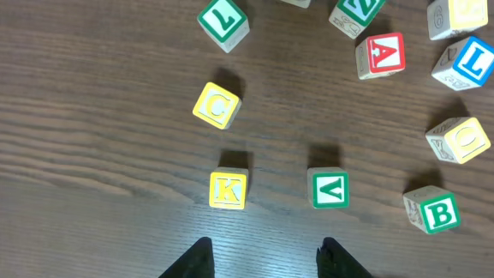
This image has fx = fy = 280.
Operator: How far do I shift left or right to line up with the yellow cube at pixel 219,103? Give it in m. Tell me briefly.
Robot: It comes to 0.036 m left.
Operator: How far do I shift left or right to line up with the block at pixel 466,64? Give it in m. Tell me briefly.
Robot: It comes to 0.164 m right.
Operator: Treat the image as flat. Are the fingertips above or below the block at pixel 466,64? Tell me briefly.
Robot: The fingertips appear below the block at pixel 466,64 in the image.
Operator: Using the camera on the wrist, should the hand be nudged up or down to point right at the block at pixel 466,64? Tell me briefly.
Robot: Camera frame says up.
